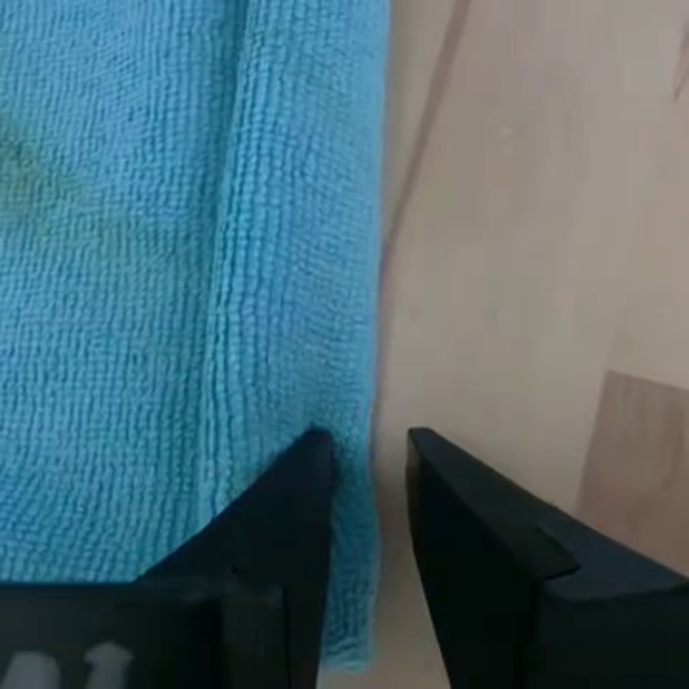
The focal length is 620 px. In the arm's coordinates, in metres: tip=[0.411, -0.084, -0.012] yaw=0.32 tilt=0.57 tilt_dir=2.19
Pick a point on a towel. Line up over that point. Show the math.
Towel: pixel (71, 328)
Spot straight below the gripper: (361, 459)
Error right in the image ≈ -0.054 m
Error up in the image ≈ 0.025 m
Image right, in the arm's axes = (cos(yaw), sin(yaw)) = (cos(0.32), sin(0.32)) = (0.949, 0.315)
Image up, in the arm's axes = (-sin(yaw), cos(yaw)) = (-0.315, 0.949)
Move = error right × image right + error up × image up = -0.054 × (0.949, 0.315) + 0.025 × (-0.315, 0.949) = (-0.059, 0.007) m
Goal = tip + move = (0.411, -0.084) + (-0.059, 0.007) = (0.352, -0.077) m
Distance to move = √((-0.059)² + 0.007²) = 0.059 m
Lined up before moving (within 0.02 m)? 0.059 ≥ 0.02, so no
